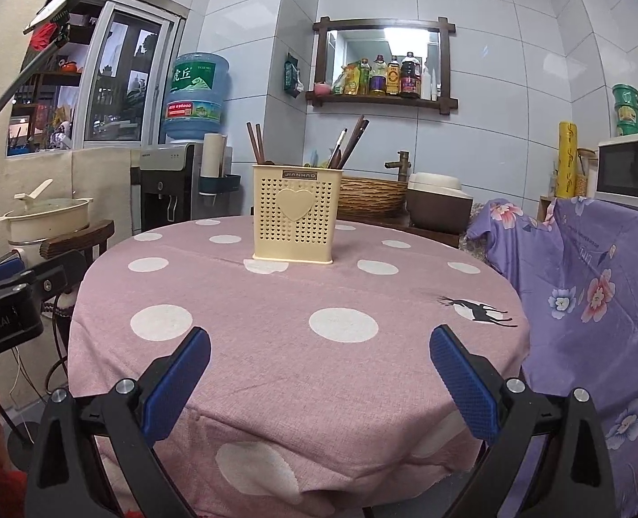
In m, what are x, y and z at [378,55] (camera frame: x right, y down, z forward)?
(0.292, -0.998, 1.058)

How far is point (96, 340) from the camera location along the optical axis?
0.598 feet

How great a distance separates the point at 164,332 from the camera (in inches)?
8.80

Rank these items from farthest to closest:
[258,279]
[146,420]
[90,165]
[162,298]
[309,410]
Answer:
[90,165] → [258,279] → [162,298] → [309,410] → [146,420]

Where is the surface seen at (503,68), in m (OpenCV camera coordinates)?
(0.935, -0.950, 0.892)

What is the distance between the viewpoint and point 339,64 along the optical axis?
3.968 feet

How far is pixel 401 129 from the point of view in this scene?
119.7cm

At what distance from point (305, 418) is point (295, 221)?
316mm

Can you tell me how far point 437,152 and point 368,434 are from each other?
4.300ft

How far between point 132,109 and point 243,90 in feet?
1.795

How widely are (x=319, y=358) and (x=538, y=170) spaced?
1422 mm

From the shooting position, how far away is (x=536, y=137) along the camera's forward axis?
3.081 feet

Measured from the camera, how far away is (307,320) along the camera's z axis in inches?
10.97

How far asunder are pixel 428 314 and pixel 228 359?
0.226 metres

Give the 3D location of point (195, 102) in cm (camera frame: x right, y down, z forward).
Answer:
(-49.3, -61.6, 87.7)

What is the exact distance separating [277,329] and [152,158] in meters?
1.035

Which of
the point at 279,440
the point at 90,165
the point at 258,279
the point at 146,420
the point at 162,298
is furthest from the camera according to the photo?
the point at 90,165

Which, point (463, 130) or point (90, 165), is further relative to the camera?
point (463, 130)

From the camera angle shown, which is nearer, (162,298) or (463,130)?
(162,298)

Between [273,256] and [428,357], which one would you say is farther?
[273,256]

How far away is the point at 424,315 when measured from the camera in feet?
0.985

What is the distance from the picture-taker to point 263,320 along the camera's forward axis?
0.887ft

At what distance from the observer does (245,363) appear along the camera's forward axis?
0.203 meters
